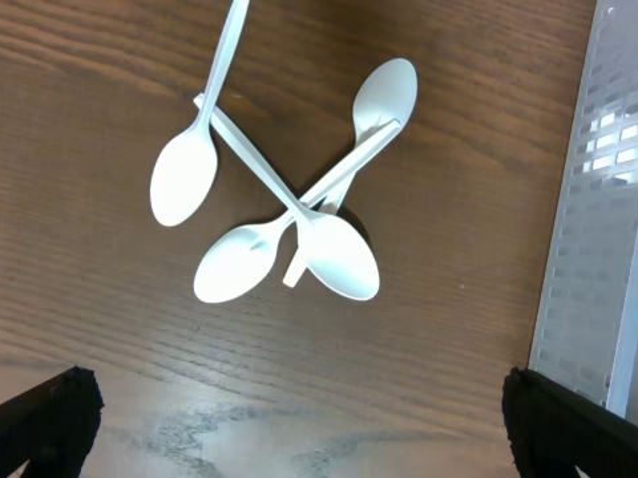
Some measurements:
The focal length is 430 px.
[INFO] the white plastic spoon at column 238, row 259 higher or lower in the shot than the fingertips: higher
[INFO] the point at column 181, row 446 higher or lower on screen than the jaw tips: lower
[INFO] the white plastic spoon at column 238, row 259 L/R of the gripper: left
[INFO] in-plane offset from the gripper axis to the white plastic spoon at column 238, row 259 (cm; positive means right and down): -3.6, 5.9
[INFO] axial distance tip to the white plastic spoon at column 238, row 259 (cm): 16.7
